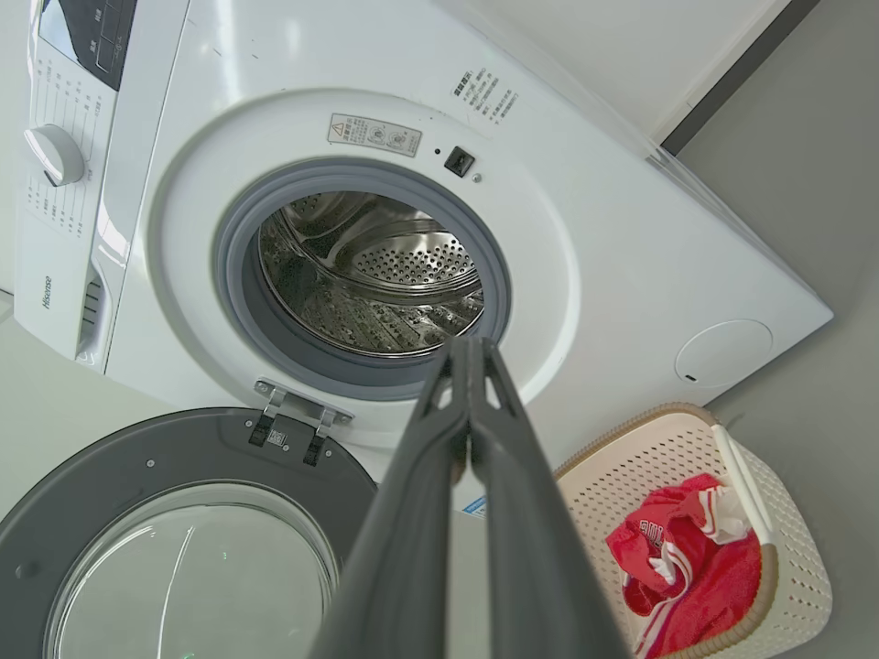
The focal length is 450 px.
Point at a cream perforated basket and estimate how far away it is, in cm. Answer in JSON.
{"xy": [669, 445], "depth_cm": 55.3}
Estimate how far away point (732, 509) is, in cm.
48.4
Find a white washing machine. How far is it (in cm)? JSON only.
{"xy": [246, 254], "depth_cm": 53.2}
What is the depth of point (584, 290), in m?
0.488
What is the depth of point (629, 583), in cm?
57.1
